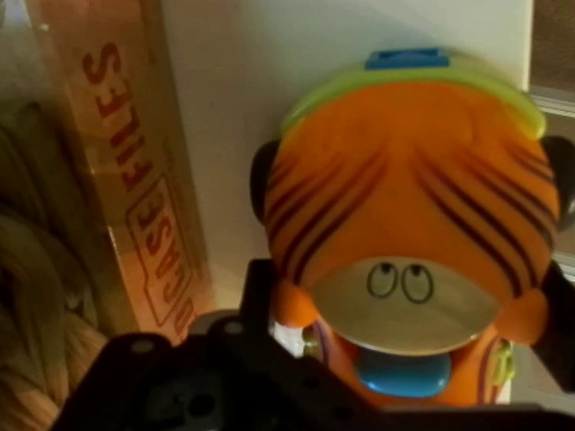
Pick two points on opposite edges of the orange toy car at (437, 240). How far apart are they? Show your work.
Actual span: about 8.3 cm
Endpoints: (282, 131), (546, 317)
Span in the image = sqrt((546 - 282)^2 + (317 - 131)^2) = 323 px
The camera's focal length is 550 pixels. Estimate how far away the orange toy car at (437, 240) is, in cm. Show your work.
Depth = focal length * actual span / span in the image = 550 * 8.3 / 323 = 14.1 cm
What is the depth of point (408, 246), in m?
0.131
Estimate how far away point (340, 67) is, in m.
0.168
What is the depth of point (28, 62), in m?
0.133
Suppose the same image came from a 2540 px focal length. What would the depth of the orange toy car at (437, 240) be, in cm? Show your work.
Depth = focal length * actual span / span in the image = 2540 * 8.3 / 323 = 65.3 cm
